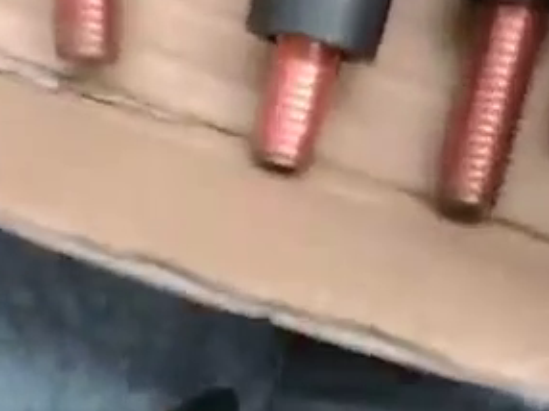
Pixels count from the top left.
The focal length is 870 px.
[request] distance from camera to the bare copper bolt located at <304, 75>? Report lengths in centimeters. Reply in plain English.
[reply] From where the picture was taken, the bare copper bolt located at <304, 75> is about 10.9 cm away.
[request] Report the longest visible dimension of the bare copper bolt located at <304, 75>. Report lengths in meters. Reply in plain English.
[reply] The estimate for the length of the bare copper bolt located at <304, 75> is 0.018 m.
